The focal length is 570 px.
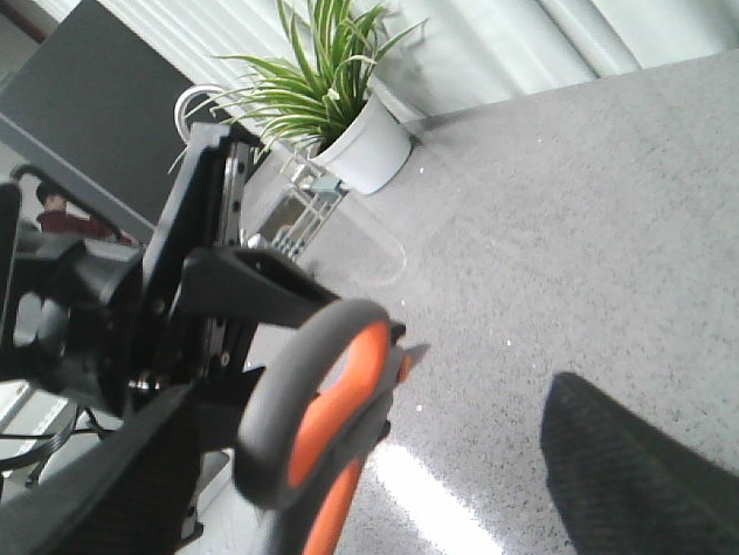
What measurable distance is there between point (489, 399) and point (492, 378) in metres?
0.022

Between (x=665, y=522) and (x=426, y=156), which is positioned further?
(x=426, y=156)

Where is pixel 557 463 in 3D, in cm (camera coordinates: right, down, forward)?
(3.5, 3.5, 10.8)

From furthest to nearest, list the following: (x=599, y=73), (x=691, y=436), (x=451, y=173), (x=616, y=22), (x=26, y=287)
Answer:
(x=451, y=173) > (x=599, y=73) > (x=616, y=22) > (x=691, y=436) > (x=26, y=287)

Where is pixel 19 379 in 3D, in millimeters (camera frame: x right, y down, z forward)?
(-134, 39, 223)

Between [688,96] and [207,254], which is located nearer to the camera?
[207,254]

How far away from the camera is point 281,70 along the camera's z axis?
3.284 ft

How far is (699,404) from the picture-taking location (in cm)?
37.2

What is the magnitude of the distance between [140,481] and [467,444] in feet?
1.471

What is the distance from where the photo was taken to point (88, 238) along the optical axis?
23.5 centimetres

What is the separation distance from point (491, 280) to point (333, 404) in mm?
513

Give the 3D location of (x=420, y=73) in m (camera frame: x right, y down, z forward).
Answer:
(0.091, -0.365, 1.020)

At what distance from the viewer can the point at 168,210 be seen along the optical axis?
21.5cm

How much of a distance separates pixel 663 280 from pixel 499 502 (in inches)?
8.46

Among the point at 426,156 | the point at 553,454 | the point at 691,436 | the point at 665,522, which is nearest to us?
the point at 665,522

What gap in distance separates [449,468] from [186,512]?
0.427 m

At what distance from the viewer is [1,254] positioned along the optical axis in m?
0.216

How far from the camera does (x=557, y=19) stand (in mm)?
697

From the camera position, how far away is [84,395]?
0.209m

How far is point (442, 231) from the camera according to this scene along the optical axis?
0.792 m

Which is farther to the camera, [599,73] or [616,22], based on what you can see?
[599,73]

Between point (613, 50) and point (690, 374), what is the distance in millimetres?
443

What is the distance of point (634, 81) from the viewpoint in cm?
65.8
